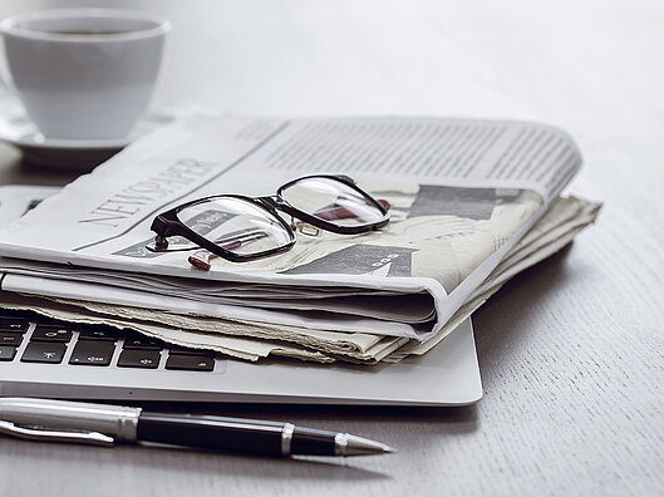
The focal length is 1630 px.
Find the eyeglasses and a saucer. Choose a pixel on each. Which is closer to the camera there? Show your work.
Eyeglasses: at (265, 222), depth ~ 72.7 cm
Saucer: at (45, 147), depth ~ 95.6 cm
Depths: 72.7 < 95.6
Closer: eyeglasses
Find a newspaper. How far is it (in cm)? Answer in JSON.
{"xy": [296, 339], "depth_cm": 65.8}
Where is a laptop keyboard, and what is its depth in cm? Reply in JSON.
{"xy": [63, 343], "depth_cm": 67.0}
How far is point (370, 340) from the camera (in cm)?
65.1
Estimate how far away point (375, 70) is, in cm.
125.1
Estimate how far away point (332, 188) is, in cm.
78.1
